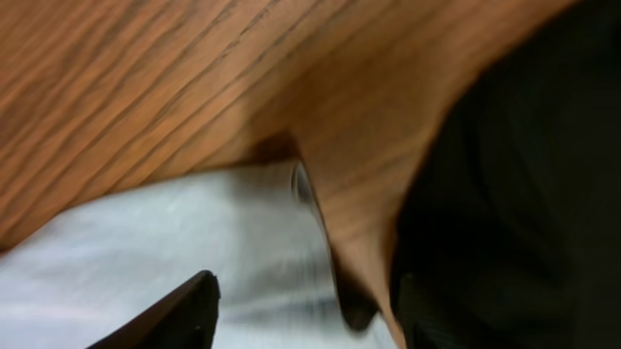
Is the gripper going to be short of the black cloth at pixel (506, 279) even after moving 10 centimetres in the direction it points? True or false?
false
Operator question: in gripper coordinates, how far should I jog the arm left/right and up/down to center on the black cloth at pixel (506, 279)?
right by 10.4 centimetres, then down by 4.8 centimetres
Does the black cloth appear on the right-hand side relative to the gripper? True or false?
true
